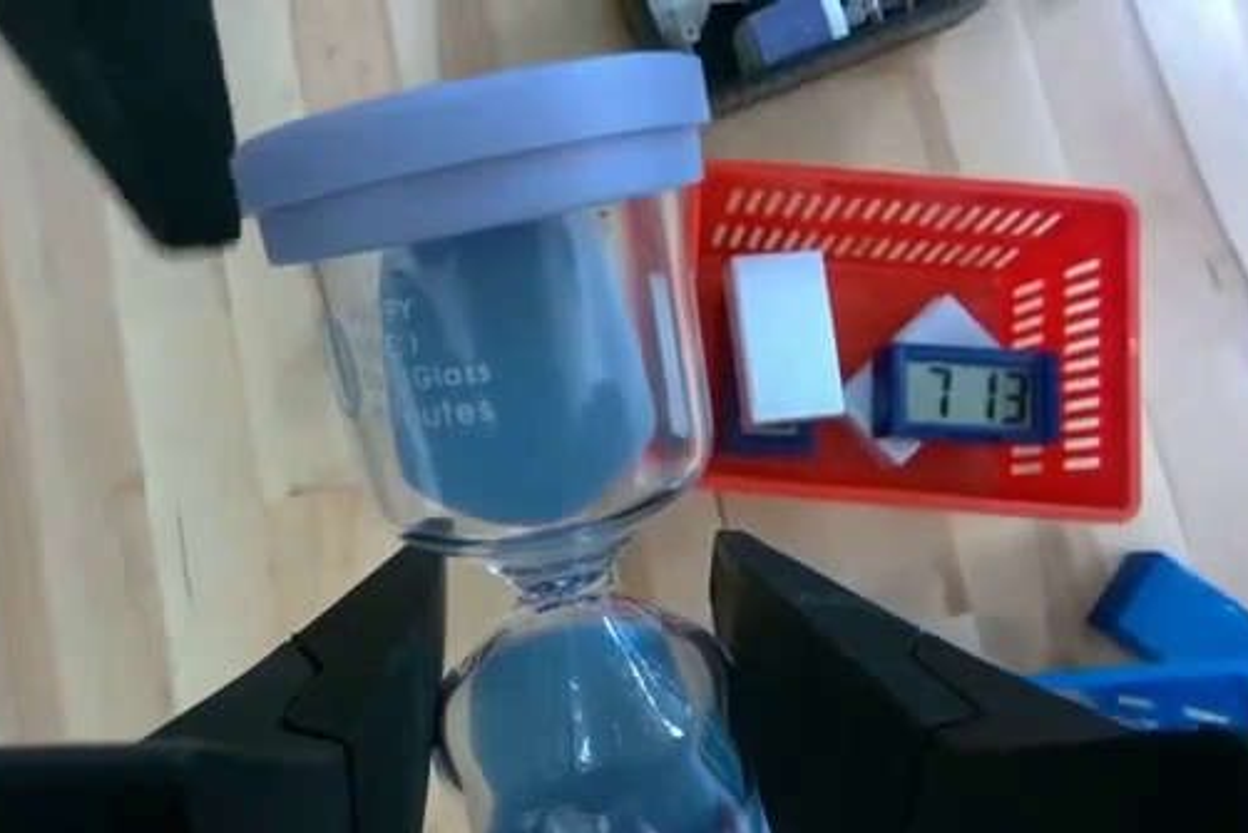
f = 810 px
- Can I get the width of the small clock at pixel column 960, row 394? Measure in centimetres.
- Probably around 3.5 cm.
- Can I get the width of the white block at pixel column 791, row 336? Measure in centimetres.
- Probably around 3.6 cm.
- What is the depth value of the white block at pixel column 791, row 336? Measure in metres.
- 0.292 m or so.
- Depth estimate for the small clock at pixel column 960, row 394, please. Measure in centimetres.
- Maybe 29.2 cm.
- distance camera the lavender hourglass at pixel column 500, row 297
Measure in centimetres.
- It's 6.5 cm away.
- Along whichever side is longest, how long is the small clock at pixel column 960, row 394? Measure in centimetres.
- 6.4 cm end to end.
